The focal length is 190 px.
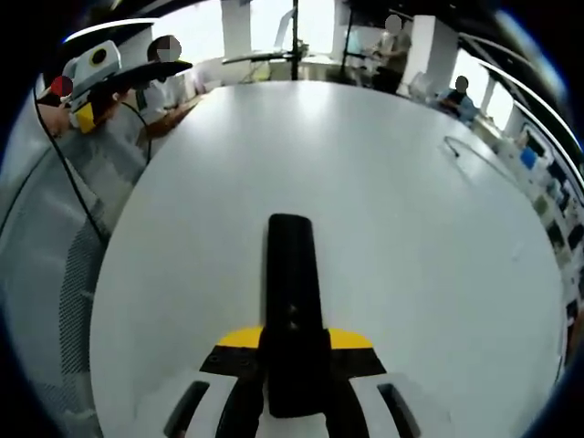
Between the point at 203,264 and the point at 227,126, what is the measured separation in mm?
266

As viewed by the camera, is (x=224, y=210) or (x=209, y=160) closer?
(x=224, y=210)

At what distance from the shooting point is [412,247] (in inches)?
6.41

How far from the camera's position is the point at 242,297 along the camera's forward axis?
0.136 metres

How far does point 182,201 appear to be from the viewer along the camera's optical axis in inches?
7.44

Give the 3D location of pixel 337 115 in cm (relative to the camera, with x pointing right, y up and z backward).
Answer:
(8.8, 24.5, -32.9)

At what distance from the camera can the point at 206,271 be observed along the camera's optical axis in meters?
0.146

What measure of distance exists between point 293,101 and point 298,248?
402mm

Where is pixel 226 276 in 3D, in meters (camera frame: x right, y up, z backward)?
(-0.053, -0.032, -0.144)

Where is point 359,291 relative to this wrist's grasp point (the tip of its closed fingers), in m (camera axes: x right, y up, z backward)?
(0.041, 0.012, -0.013)

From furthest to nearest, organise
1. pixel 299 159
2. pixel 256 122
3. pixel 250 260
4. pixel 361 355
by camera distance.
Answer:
pixel 256 122
pixel 299 159
pixel 250 260
pixel 361 355

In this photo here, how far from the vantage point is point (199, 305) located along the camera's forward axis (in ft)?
0.427

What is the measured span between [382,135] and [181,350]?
1.347 ft

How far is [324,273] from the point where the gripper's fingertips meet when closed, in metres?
0.036

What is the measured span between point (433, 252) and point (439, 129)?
51.0 centimetres

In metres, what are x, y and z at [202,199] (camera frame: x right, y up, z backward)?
(-0.099, 0.040, -0.190)

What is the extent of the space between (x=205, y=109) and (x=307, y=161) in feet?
1.122

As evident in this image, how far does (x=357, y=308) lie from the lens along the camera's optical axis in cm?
13.3

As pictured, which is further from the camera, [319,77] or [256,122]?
[319,77]

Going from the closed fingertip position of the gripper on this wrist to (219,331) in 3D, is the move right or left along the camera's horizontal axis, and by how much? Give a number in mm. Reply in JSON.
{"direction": "left", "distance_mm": 65}

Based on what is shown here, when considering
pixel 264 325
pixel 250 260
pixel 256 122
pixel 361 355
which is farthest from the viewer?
pixel 256 122

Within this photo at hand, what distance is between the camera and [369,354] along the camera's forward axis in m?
0.072

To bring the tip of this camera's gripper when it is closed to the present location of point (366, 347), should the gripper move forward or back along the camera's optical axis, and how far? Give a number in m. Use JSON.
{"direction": "back", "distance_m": 0.050}

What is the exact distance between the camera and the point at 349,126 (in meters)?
0.300

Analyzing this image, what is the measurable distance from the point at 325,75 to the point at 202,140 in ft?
7.767

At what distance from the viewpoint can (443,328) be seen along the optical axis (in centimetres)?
11.8
